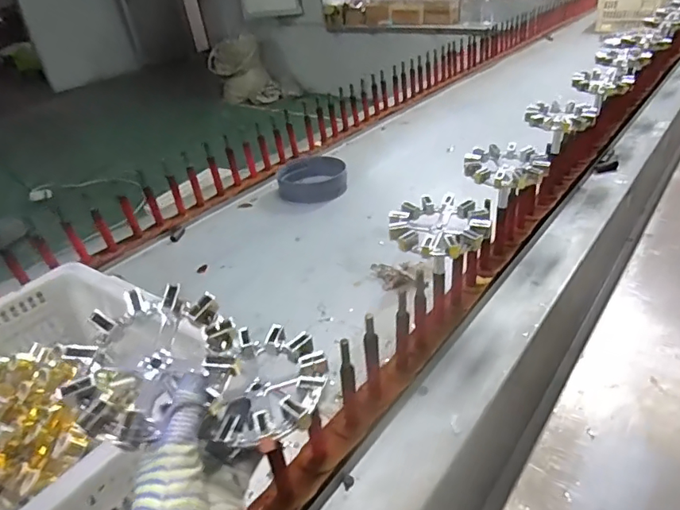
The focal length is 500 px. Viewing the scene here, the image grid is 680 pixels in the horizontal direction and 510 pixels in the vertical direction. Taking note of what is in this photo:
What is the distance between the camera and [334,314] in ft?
2.630

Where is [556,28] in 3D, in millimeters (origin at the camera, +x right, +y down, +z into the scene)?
(972, -1019, 2180)

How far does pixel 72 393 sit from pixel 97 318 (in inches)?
2.48

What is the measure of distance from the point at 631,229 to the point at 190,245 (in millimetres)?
1002

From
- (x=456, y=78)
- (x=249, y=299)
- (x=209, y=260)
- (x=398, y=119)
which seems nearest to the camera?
(x=249, y=299)

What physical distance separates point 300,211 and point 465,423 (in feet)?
2.106

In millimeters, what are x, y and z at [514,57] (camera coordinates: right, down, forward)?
(701, -794, 1966)

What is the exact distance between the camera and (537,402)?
0.787 meters

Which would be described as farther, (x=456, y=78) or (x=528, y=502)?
(x=456, y=78)

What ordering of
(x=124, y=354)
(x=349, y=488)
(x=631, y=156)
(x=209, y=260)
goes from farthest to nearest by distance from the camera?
(x=631, y=156), (x=209, y=260), (x=349, y=488), (x=124, y=354)

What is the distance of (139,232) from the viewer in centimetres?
105.9

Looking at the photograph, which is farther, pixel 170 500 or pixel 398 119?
pixel 398 119

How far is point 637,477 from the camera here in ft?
2.219

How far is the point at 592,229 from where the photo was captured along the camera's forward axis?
892 mm

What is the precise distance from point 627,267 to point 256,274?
2.619ft

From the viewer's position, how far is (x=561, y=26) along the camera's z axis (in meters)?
2.189

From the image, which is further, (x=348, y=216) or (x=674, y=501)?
(x=348, y=216)

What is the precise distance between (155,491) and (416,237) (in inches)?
15.16

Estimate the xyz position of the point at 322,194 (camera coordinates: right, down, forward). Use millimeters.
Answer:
(-39, -137, 1142)

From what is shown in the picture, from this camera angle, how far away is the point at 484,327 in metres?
0.722

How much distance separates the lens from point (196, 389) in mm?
360

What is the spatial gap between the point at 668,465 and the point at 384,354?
0.436m

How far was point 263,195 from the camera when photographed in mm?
1177
